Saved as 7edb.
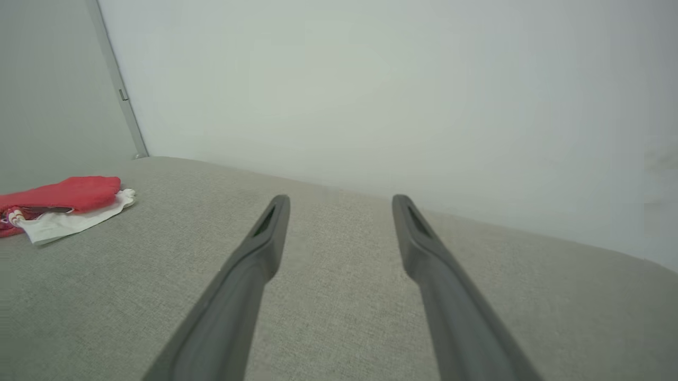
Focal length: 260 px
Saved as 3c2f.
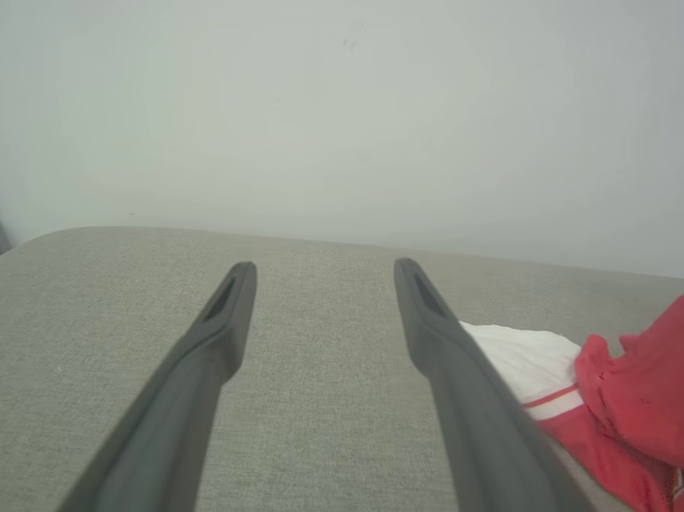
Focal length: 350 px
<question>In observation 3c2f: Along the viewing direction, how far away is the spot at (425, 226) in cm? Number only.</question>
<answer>66.4</answer>
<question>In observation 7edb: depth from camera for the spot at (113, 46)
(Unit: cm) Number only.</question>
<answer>78.8</answer>
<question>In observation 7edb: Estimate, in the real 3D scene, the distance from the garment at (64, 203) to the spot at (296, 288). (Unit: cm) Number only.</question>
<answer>37.0</answer>
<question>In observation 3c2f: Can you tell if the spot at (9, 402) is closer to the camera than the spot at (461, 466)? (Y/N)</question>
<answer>N</answer>
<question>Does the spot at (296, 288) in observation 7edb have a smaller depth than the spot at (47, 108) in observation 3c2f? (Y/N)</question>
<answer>Y</answer>
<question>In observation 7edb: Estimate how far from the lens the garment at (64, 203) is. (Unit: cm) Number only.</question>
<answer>35.9</answer>
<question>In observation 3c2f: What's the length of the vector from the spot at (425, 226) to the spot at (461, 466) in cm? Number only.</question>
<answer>62.5</answer>
